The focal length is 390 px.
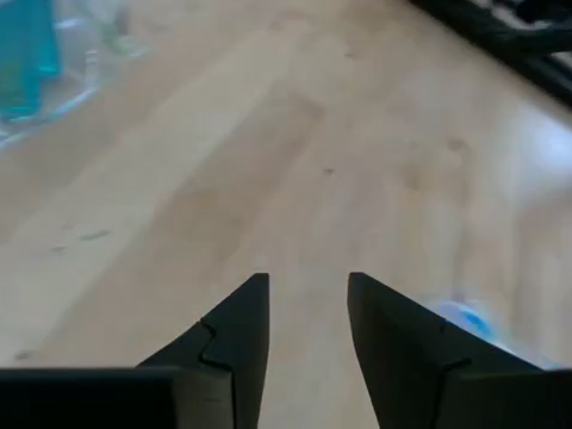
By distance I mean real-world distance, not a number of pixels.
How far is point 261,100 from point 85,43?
0.398ft

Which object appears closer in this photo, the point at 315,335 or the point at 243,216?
the point at 315,335

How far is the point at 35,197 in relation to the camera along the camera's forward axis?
18.9 cm

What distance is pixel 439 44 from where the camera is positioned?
0.455m

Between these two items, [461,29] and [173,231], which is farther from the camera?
[461,29]

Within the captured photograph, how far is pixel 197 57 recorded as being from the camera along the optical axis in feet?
0.946

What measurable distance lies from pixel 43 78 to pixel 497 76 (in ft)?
1.555

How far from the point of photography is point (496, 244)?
1.004ft

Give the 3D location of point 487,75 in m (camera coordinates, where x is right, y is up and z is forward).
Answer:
(0.235, 0.162, 0.459)

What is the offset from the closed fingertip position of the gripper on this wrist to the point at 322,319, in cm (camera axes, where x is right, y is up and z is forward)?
(1.4, -3.9, 10.6)

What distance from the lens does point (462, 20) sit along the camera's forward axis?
0.479 m

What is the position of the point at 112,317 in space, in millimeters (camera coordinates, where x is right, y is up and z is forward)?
(-81, -48, 175)

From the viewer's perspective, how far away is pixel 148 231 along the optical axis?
20.3 cm

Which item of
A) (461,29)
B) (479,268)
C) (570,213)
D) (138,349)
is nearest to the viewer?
(138,349)

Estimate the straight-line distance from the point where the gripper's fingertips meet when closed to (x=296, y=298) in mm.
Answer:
110

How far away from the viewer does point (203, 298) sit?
0.196m

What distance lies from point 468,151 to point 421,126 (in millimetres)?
52

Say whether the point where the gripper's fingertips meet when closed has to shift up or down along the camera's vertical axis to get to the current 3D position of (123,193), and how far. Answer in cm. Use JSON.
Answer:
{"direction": "up", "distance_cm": 3.2}

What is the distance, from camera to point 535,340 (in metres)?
0.269

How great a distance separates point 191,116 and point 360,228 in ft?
0.445

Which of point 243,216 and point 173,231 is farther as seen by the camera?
point 243,216

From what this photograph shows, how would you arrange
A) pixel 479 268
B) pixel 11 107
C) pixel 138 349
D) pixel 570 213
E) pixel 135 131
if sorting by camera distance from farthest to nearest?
pixel 570 213, pixel 479 268, pixel 135 131, pixel 11 107, pixel 138 349

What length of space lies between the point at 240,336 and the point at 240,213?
0.166m

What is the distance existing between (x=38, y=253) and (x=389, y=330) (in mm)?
170

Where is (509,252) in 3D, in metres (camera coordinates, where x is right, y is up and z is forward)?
(0.175, -0.030, 0.308)

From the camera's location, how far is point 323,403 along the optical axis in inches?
7.55

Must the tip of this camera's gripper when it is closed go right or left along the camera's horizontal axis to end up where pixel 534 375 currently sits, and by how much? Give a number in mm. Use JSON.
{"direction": "right", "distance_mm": 21}
